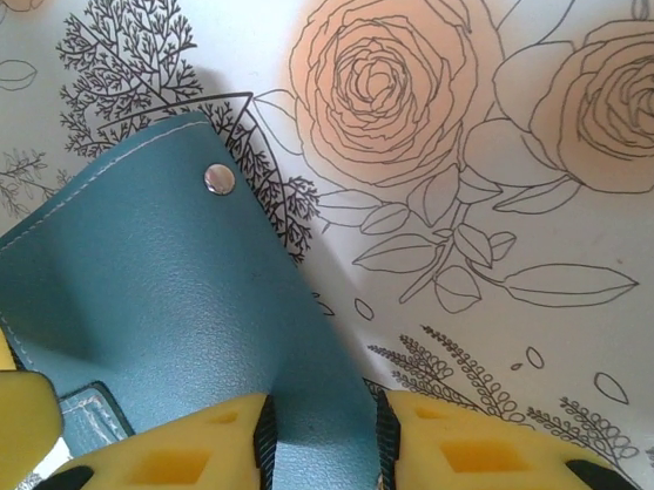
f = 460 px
(1) Has the spot at pixel column 546, row 228 got more than 4.5 centimetres of space between it and the camera?
Solution: yes
(2) Distance from the spot at pixel column 493, row 79 to the spot at pixel column 628, row 373 in cm?
Solution: 5.6
(3) What's the distance from my viewpoint to the spot at pixel column 422, row 339 in cm?
Solution: 9.6
